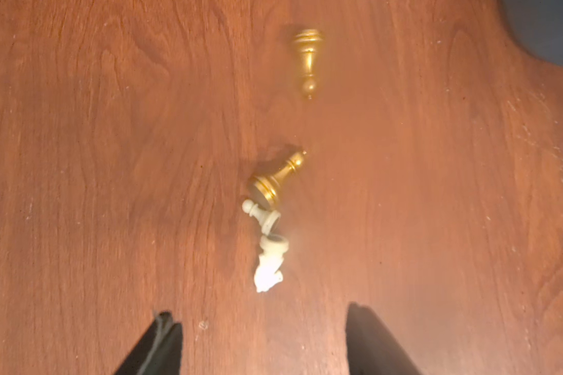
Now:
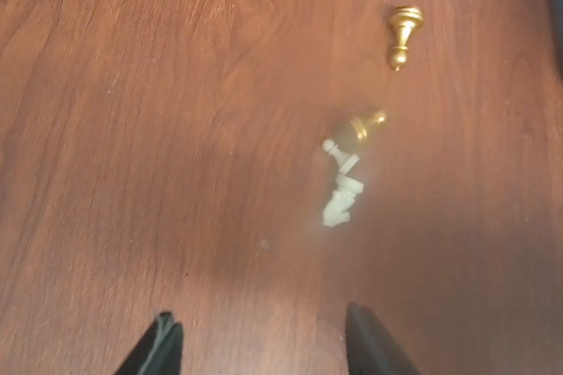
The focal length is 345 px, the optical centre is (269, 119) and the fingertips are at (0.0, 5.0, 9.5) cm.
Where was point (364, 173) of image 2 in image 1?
[292, 223]
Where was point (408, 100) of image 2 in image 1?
[330, 125]
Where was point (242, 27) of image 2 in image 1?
[140, 107]
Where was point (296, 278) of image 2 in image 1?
[240, 350]
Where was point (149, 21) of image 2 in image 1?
[50, 134]
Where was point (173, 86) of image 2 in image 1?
[85, 191]
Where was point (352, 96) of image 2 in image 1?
[268, 142]
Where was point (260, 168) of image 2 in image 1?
[184, 248]
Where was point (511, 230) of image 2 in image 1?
[470, 235]
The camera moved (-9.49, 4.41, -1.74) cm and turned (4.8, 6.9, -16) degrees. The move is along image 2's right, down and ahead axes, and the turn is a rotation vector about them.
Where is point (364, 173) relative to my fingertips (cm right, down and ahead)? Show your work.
Same point in image 1: (292, 223)
Lens distortion: small
Without the rotation = (292, 223) rotated by (-4.8, -6.9, 16) degrees = (216, 252)
Parallax in x = 216 - 364 = -148 px
Pixels from centre = 216 - 269 = -53 px
Depth = (focal length * move right - pixels from centre * move ahead) / parallax = (345 * (-9.49) - (-53) * (-1.74)) / (-148) = (-3274.05 - 92.22) / (-148) = -3366.27 / (-148) = 22.7 cm
Right of the camera ≈ 6.3 cm
Down from the camera ≈ 3.4 cm
From the fingertips = (right, down, depth) - fingertips = (6.3, 3.4, 22.7) - (0.0, 5.0, 9.5) = (6.3, -1.6, 13.2) cm
Between the fingers? no
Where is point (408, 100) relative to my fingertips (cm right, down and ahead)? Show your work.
Same point in image 1: (330, 125)
Lens distortion: small
Without the rotation = (330, 125) rotated by (-4.8, -6.9, 16) degrees = (281, 164)
Parallax in x = 281 - 408 = -127 px
Pixels from centre = 281 - 269 = 12 px
Depth = (focal length * move right - pixels from centre * move ahead) / parallax = (345 * (-9.49) - 12 * (-1.74)) / (-127) = (-3274.05 - (-20.88)) / (-127) = -3253.17 / (-127) = 25.6 cm
Right of the camera = (x - centre x) * depth / focal length = (408 - 269) * 25.6 / 345 = 10.3 cm
Down from the camera = (y - centre y) * depth / focal length = (100 - 119) * 25.6 / 345 = -1.4 cm
From the fingertips = (right, down, depth) - fingertips = (10.3, -1.4, 25.6) - (0.0, 5.0, 9.5) = (10.3, -6.4, 16.1) cm
Between the fingers? no
